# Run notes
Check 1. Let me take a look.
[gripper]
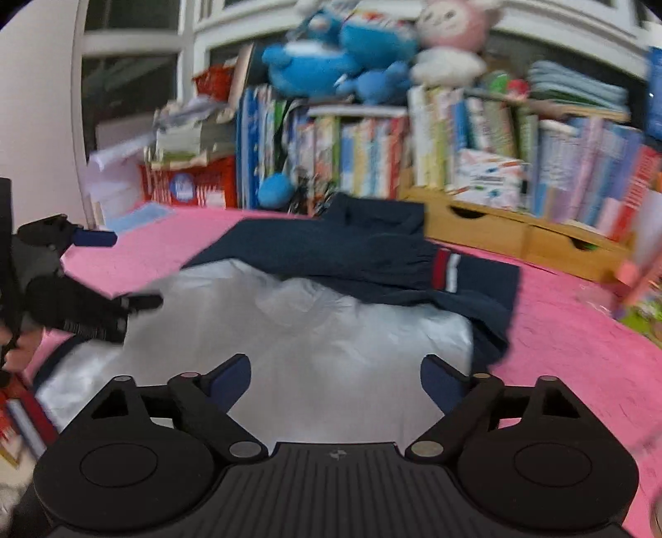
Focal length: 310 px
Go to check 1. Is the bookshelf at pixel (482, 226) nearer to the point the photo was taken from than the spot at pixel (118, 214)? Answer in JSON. {"result": true}
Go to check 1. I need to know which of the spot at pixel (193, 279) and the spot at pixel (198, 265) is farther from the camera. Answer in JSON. {"result": "spot at pixel (198, 265)"}
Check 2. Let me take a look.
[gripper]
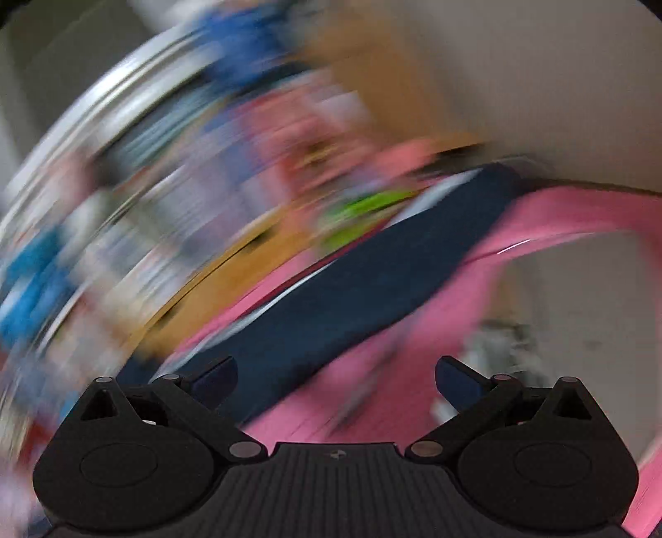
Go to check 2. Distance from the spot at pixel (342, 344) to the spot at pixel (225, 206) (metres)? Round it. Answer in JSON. {"result_m": 0.40}
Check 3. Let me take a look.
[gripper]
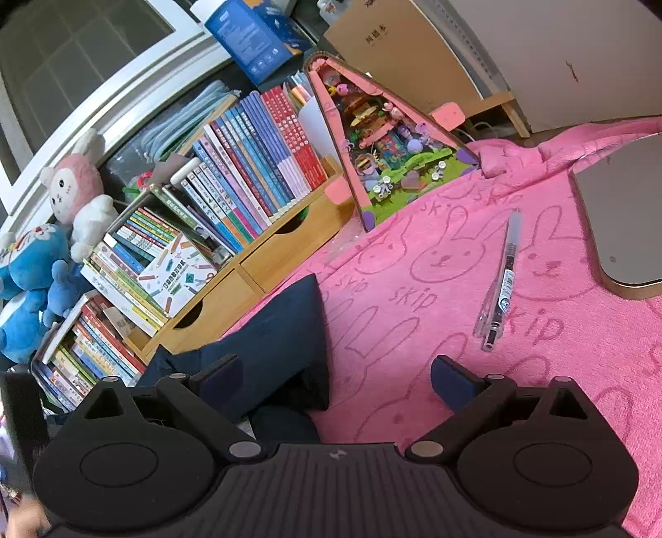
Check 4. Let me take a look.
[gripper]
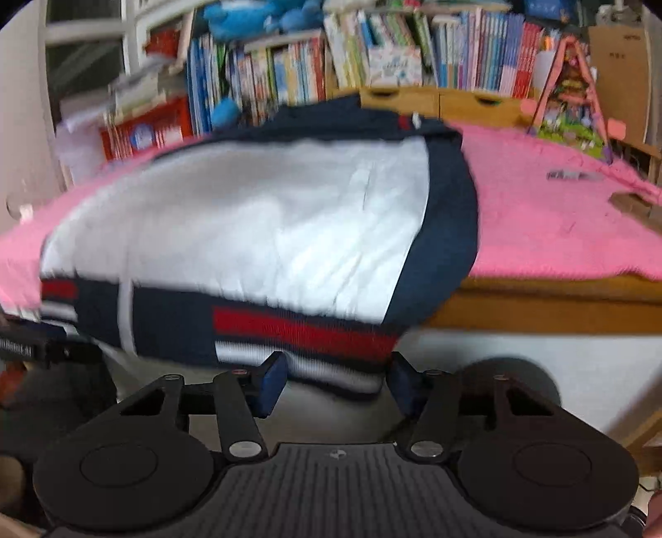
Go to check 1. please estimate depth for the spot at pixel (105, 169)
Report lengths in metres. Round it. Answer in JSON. {"result_m": 0.62}
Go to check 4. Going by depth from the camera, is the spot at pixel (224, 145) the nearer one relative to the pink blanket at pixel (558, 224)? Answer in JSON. {"result": false}
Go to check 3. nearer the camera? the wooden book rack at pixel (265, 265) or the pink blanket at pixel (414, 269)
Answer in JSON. {"result": "pink blanket"}
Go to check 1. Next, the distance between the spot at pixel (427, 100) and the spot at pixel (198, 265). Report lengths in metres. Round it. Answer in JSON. {"result_m": 0.50}
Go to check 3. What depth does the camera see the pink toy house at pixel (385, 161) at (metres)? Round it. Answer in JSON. {"result_m": 0.37}
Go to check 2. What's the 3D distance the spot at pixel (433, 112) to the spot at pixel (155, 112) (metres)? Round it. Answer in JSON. {"result_m": 0.61}
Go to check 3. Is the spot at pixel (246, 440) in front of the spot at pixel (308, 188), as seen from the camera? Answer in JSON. {"result": true}
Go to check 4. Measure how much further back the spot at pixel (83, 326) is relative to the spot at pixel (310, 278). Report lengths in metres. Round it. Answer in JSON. {"result_m": 0.04}
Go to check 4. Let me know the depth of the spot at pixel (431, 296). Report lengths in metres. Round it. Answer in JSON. {"result_m": 0.15}
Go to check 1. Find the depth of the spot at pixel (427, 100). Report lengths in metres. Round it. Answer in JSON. {"result_m": 0.50}
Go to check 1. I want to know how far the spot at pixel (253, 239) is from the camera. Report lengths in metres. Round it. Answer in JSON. {"result_m": 0.50}
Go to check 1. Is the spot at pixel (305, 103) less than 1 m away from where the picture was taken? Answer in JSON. {"result": true}
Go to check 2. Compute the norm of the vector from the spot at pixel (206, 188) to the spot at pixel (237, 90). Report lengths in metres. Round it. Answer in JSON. {"result_m": 0.20}
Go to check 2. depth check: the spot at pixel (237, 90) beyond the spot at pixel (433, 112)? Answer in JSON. {"result": true}
